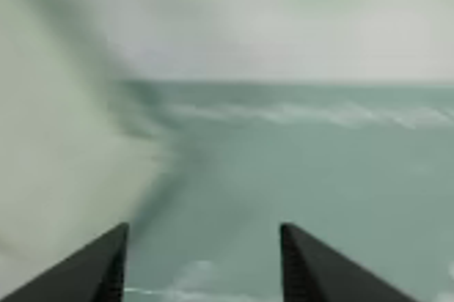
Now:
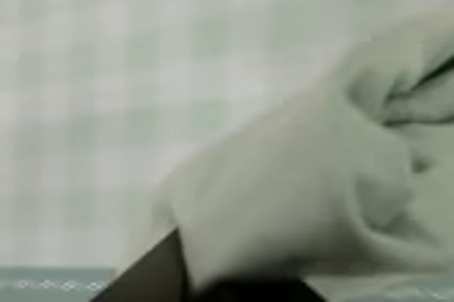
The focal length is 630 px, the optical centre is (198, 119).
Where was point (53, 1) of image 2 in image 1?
out of view
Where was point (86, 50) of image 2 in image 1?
out of view
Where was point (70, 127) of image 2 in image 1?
out of view
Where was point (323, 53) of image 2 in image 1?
out of view
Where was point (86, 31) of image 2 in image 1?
out of view
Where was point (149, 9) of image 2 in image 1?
out of view
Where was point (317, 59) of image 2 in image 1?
out of view
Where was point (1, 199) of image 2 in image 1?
out of view
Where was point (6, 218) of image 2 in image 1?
out of view
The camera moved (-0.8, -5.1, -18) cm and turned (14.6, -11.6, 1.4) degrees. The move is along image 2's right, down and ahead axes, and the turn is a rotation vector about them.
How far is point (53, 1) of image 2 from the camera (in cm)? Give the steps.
In image 1: out of view, so can't triangulate
Estimated depth ≈ 71.8 cm
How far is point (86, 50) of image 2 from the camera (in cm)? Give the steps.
In image 1: out of view, so can't triangulate
Estimated depth ≈ 68.7 cm
